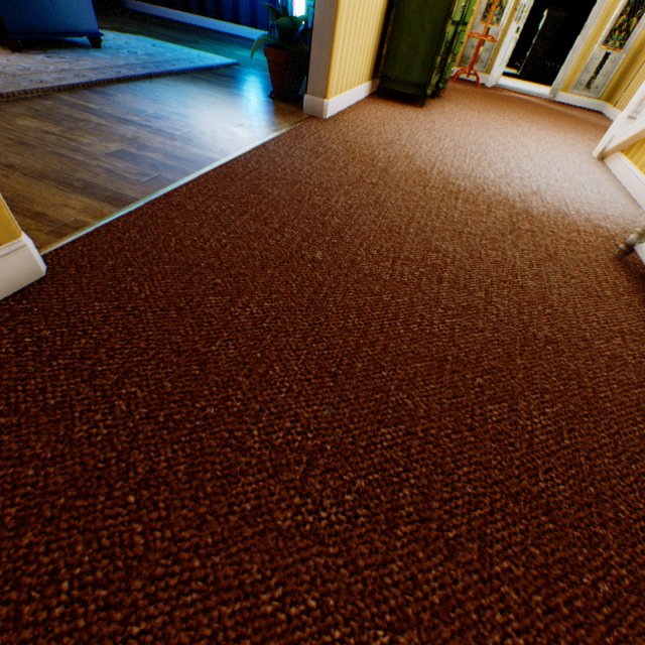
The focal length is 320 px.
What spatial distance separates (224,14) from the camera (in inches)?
263

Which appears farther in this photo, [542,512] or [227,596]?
[542,512]

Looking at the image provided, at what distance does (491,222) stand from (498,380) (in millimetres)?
1389

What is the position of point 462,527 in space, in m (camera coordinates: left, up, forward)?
(-0.36, -0.53, 0.83)

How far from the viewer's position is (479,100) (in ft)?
18.2

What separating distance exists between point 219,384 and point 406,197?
1.86 metres

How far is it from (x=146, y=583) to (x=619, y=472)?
4.38 ft

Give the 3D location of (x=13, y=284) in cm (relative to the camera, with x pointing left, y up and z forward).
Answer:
(109, 13, 114)

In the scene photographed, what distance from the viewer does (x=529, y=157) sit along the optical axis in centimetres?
343

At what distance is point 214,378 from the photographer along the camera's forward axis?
1.03 m

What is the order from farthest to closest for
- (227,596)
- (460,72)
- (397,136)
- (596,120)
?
(460,72) → (596,120) → (397,136) → (227,596)

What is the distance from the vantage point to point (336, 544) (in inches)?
30.1

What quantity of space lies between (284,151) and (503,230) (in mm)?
1690

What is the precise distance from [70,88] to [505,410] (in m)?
3.96

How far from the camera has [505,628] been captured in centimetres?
70

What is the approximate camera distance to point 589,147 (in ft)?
13.8

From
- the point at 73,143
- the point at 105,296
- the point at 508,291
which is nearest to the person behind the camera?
the point at 105,296

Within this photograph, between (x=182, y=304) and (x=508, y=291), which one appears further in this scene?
(x=508, y=291)

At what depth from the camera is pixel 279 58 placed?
10.6 feet

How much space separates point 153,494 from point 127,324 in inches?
23.7

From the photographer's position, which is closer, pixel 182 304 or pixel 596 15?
pixel 182 304

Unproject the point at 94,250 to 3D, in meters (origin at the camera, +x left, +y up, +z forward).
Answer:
(0.97, 0.31, 1.37)

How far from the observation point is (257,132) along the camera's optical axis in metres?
2.72
